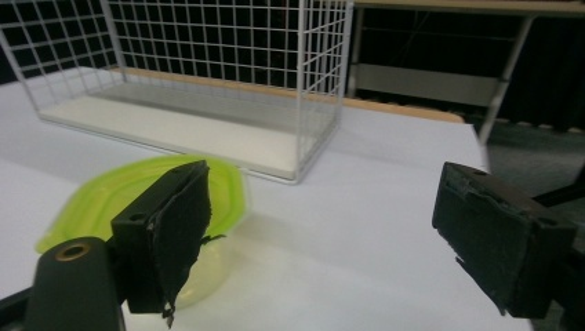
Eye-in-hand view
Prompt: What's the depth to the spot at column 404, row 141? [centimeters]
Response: Approximately 38.4 cm.

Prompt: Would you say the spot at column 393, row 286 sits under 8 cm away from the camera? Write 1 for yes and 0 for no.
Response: 0

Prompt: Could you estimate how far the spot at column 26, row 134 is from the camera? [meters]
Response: The spot at column 26, row 134 sits about 0.390 m away.

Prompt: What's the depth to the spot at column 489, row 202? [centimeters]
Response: That's 7.3 cm.

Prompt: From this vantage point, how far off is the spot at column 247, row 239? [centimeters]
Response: 23.8 cm or so.

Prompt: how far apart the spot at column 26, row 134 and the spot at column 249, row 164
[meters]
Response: It comes to 0.315 m.

